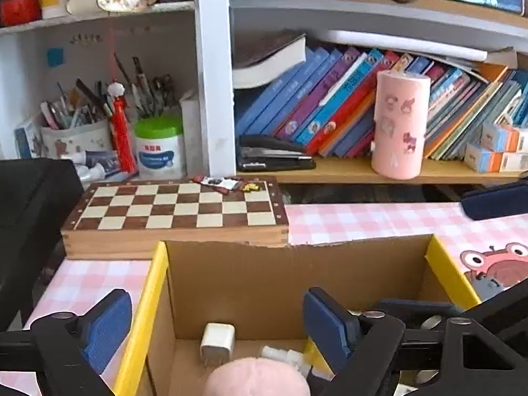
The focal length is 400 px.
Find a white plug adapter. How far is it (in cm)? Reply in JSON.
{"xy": [216, 342], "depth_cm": 33.2}
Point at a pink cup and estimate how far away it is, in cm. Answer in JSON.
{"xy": [399, 124], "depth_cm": 55.4}
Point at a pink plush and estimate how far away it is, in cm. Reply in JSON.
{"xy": [256, 381], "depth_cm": 23.4}
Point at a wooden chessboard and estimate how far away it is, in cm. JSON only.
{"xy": [177, 212], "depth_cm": 50.6}
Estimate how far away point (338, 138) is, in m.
0.65
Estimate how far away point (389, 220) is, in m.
0.56
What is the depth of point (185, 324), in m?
0.36
